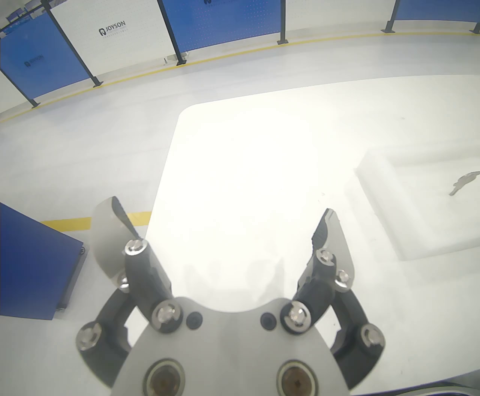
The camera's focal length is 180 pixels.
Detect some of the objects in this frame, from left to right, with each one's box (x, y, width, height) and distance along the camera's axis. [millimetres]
white partition panel: [52, 0, 122, 75], 2281 mm
blue partition panel: [164, 0, 116, 52], 2250 mm
white partition panel: [286, 0, 109, 30], 2157 mm
gray metal part: [323, 209, 32, 83], 97 mm

